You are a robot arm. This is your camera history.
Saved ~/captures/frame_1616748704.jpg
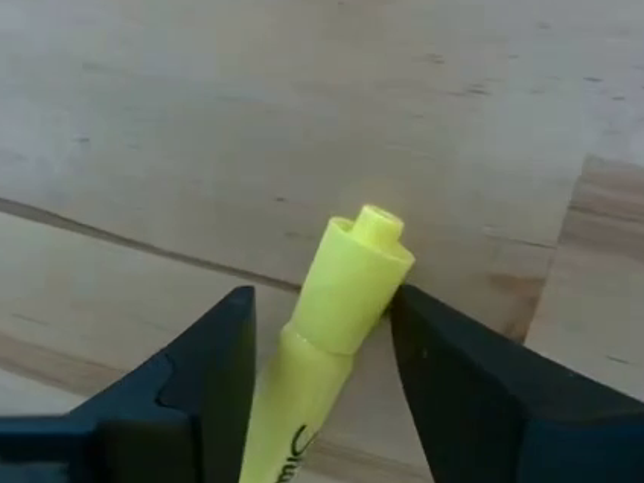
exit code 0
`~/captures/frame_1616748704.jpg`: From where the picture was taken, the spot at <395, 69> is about 10.1 centimetres away.
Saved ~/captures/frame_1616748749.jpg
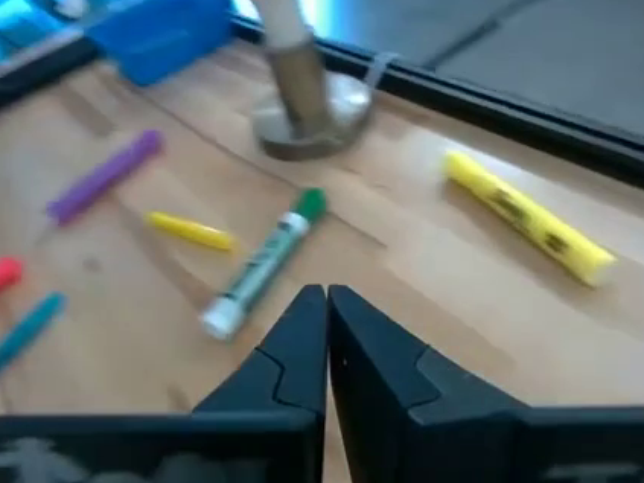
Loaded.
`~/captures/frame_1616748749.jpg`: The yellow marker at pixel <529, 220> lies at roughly 28.4 centimetres from the camera.
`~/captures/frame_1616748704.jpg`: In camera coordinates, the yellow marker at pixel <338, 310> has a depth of 10.2 centimetres.
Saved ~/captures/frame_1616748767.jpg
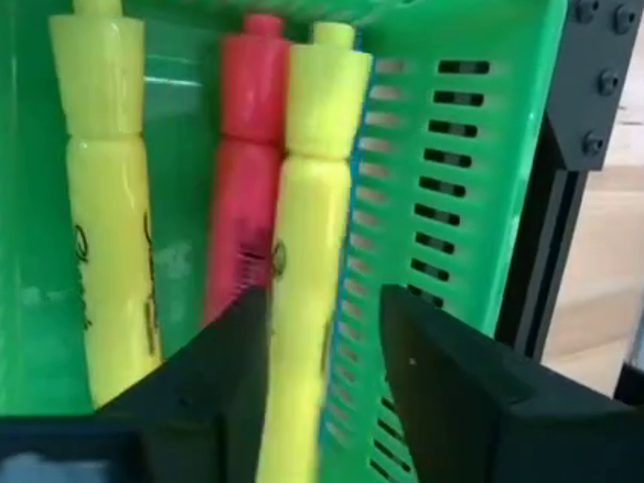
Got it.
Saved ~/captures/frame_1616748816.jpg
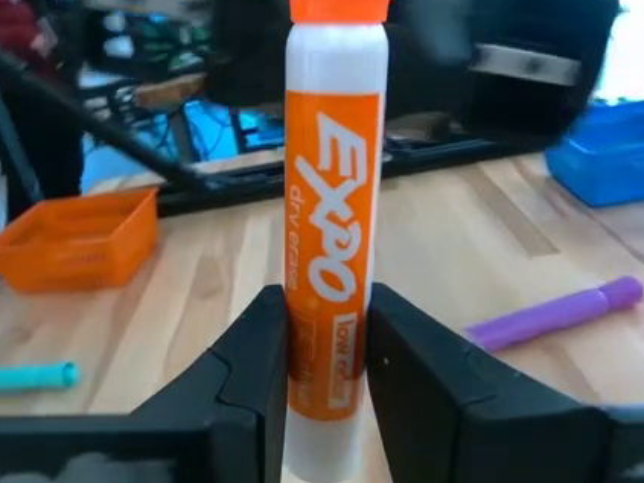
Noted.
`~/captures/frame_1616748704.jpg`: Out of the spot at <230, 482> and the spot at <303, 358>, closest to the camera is the spot at <230, 482>.
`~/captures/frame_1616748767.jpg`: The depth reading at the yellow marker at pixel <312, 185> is 11.4 centimetres.
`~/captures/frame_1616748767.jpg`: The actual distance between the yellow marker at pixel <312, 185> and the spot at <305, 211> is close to 0.6 centimetres.
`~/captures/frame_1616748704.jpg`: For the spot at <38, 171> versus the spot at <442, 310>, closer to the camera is the spot at <442, 310>.
